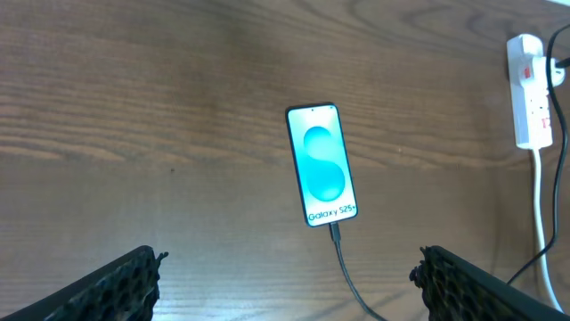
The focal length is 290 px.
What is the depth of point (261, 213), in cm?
36.4
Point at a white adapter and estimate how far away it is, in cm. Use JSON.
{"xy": [525, 53], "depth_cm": 50.4}
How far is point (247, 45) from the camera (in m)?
0.38
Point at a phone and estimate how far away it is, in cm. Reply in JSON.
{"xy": [313, 119], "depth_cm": 39.1}
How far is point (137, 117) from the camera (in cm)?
33.5
